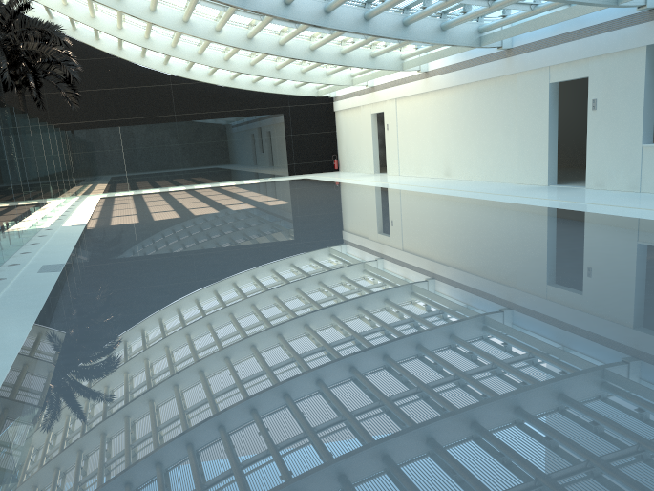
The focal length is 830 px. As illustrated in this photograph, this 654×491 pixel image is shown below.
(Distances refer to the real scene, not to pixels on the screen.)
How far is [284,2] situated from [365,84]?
13.3 m

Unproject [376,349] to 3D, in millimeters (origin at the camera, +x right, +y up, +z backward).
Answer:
(374, -769, -6274)

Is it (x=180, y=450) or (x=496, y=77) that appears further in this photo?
(x=496, y=77)

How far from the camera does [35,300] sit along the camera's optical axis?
32.5 feet

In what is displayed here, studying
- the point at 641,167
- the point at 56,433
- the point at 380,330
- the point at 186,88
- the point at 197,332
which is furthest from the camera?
the point at 186,88

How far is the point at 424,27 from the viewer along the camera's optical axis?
21.7 meters

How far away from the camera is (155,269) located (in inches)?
464

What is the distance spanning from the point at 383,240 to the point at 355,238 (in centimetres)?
68

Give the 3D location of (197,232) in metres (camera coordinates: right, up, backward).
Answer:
(-2.54, 0.23, -16.76)

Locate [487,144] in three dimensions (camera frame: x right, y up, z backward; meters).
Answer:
(4.40, 2.66, -24.12)

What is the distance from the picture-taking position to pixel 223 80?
1523 inches

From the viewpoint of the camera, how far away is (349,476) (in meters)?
3.83

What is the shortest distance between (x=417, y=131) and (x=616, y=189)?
12448mm

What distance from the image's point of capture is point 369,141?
35389 mm

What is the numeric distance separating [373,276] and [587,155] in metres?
10.7

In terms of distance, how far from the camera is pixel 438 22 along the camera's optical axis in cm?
2172

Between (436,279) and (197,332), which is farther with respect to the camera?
(436,279)

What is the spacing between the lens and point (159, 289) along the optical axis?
997 centimetres

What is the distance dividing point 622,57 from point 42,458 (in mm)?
15720

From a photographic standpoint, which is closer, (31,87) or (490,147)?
(490,147)

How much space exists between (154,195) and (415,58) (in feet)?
39.5

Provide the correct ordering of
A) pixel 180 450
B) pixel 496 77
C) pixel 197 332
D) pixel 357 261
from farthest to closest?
pixel 496 77 → pixel 357 261 → pixel 197 332 → pixel 180 450

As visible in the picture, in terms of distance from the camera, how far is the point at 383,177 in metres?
31.7
